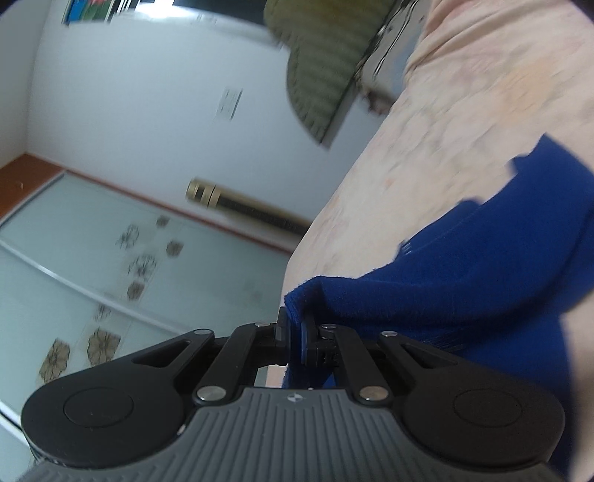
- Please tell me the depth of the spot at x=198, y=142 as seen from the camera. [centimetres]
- 142.5 centimetres.
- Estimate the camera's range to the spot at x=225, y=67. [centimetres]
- 117.4 centimetres.
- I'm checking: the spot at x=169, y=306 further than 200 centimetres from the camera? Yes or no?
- No.
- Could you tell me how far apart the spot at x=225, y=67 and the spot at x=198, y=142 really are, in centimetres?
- 45.7 centimetres.
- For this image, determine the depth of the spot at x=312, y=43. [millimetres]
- 1054 millimetres.
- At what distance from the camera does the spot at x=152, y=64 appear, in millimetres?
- 1136 millimetres.
